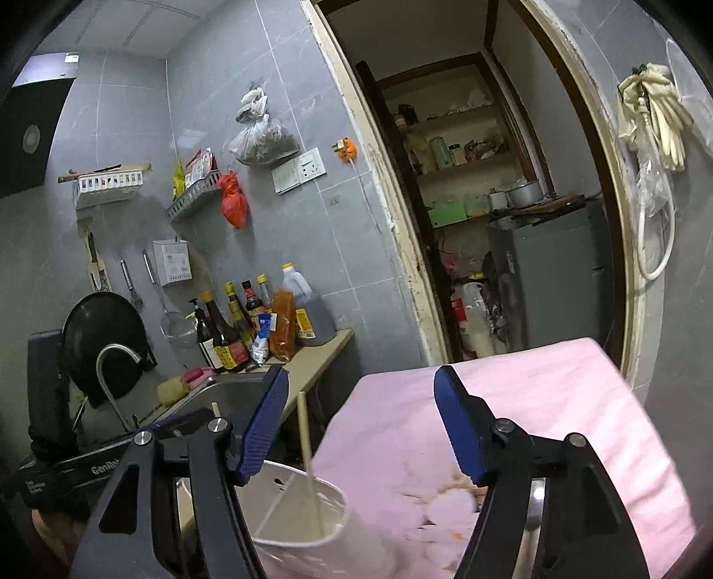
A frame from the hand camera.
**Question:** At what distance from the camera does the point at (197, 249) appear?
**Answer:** 0.949 m.

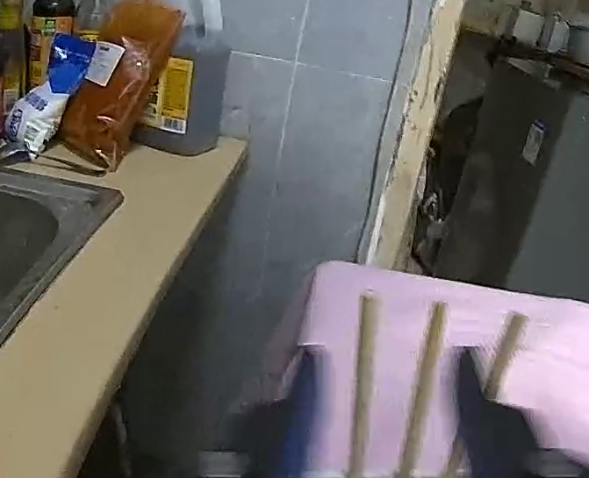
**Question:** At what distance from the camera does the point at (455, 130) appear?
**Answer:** 1.702 m.

